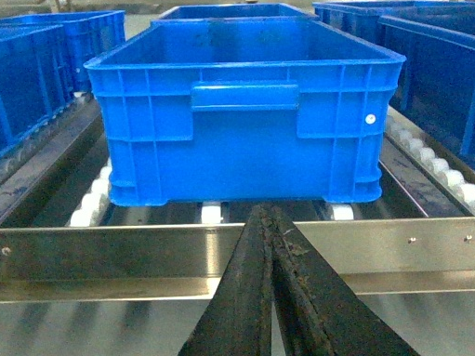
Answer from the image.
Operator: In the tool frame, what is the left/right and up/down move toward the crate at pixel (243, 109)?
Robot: Right by 0.2 centimeters, then down by 8.6 centimeters.
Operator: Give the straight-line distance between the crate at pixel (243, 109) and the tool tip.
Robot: About 26.6 centimeters.
